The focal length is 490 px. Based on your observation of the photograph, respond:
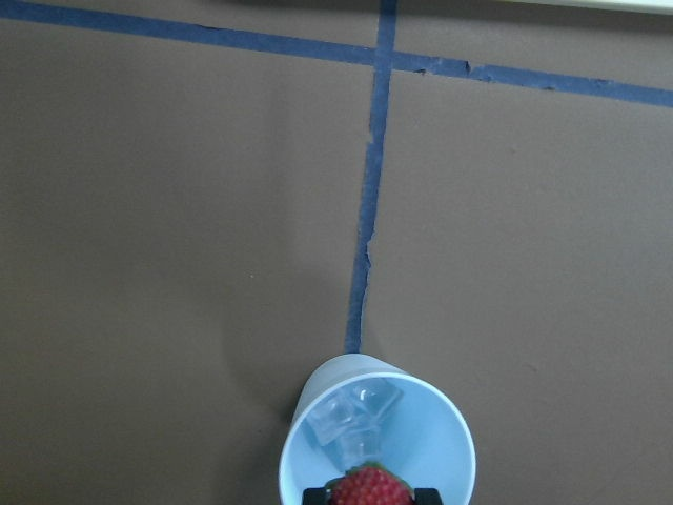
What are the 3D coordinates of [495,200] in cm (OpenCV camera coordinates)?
(9.0, -3.1, 27.8)

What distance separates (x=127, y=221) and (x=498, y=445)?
9.49 inches

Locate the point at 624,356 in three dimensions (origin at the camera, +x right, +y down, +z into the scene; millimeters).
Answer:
(169, 59, 287)

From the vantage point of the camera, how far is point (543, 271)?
28.1 cm

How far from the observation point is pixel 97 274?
0.849ft

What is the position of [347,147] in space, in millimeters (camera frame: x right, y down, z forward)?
(6, -59, 270)

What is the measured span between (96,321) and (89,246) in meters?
0.040

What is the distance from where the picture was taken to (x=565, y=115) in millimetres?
281

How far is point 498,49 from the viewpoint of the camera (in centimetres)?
27.7

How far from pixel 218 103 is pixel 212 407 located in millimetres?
164

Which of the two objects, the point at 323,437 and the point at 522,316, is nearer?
the point at 323,437

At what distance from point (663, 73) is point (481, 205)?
0.447ft

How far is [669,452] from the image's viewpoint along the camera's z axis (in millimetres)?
290

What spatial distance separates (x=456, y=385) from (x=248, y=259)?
137 mm

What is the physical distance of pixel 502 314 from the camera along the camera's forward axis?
0.280 metres

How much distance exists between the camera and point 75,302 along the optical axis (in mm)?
258

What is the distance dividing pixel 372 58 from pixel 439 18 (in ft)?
0.146

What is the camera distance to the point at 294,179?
0.878ft

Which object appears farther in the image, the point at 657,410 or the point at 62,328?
the point at 657,410

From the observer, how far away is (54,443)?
25.8 centimetres
